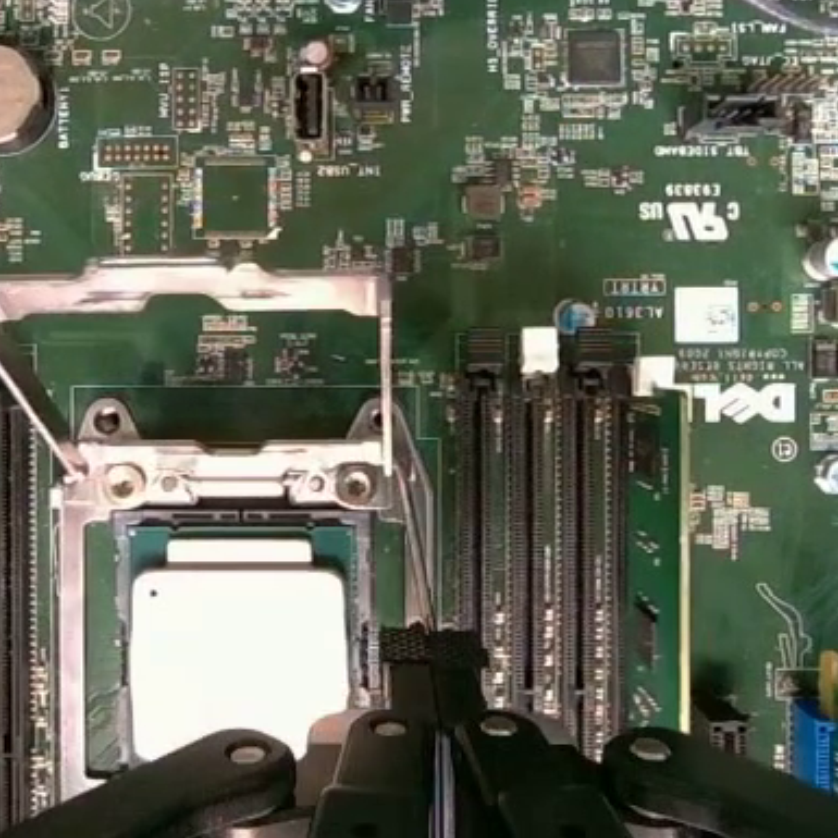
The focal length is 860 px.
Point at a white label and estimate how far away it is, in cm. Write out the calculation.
Position in the image: (708, 312)
Endpoints: (675, 314), (738, 314)
Apparent size = 738 - 675 = 63 px
True size: about 1.3 cm
Distance from the camera = focal length * true size / apparent size = 860 * 1.3 / 63 = 17.7 cm
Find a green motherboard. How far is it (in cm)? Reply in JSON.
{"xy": [630, 166], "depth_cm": 17.7}
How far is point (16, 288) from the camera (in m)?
0.17
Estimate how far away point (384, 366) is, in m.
0.17
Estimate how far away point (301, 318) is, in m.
0.18
